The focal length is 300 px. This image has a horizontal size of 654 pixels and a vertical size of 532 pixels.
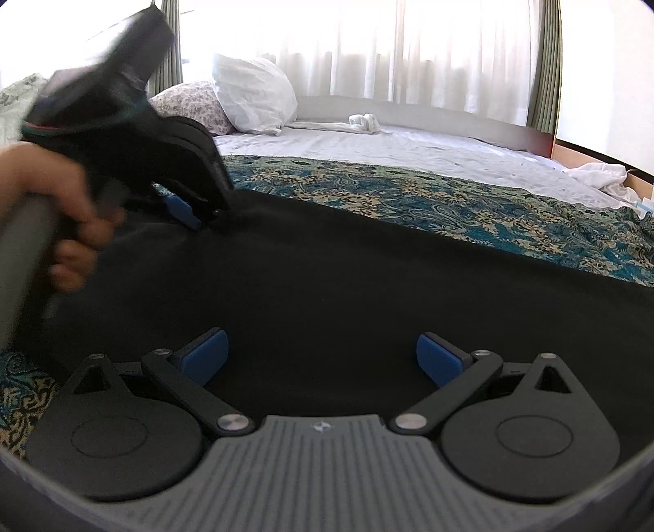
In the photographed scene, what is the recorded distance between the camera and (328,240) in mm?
249

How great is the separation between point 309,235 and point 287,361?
0.126 meters

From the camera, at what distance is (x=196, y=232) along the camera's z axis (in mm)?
246

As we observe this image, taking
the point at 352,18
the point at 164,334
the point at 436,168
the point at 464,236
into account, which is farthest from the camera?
the point at 352,18

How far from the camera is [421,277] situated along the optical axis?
0.215 metres

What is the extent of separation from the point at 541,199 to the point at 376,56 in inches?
50.58

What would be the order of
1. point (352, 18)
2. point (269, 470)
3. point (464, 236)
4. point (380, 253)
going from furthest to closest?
point (352, 18), point (464, 236), point (380, 253), point (269, 470)

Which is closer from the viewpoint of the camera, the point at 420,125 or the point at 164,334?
the point at 164,334

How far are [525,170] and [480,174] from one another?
31.8 centimetres

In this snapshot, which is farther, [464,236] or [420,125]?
[420,125]

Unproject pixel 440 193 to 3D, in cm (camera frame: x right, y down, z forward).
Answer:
(17.8, -10.2, 43.6)

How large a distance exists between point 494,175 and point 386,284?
586 mm

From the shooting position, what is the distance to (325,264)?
8.77 inches

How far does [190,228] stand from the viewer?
248 mm

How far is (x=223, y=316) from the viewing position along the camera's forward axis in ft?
0.560

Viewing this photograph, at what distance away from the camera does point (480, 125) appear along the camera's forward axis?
142.0 centimetres

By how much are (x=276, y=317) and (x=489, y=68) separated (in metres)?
1.805

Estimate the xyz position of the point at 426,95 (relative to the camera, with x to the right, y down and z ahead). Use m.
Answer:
(0.556, -0.883, 1.410)

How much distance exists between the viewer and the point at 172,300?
17.0 centimetres

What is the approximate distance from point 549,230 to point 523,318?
0.265 metres

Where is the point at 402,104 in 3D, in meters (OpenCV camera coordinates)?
(0.421, -0.828, 1.446)

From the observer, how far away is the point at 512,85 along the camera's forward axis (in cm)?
127.3
